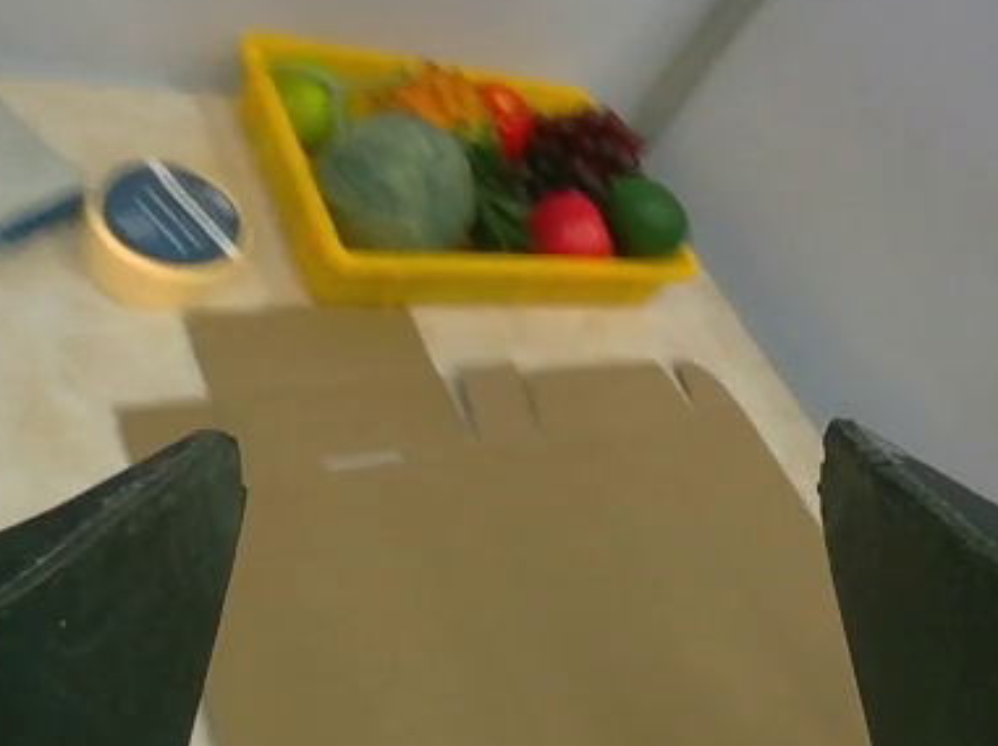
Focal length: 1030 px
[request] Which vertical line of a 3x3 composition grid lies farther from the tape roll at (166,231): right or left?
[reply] right
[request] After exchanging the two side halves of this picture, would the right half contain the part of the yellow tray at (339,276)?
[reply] yes
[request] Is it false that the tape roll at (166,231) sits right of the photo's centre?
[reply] yes
